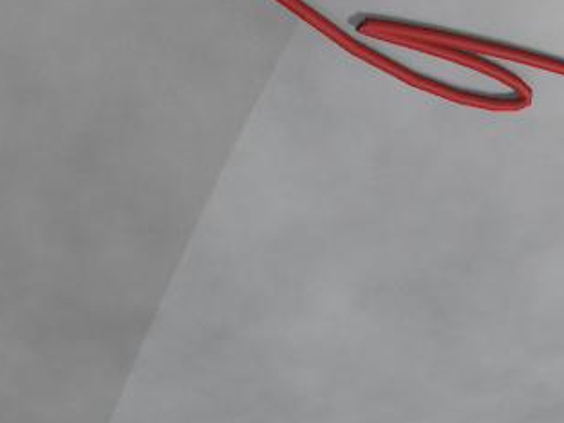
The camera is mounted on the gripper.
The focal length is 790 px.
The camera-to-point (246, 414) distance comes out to three hundred forty-five millimetres.
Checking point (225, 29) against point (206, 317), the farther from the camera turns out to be point (206, 317).
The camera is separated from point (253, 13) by two hundred thirty-two millimetres.
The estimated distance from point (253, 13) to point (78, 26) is fifty-four millimetres.
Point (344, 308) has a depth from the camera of three hundred six millimetres.
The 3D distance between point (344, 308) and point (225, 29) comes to one hundred twenty-four millimetres.
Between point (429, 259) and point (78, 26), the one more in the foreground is point (78, 26).
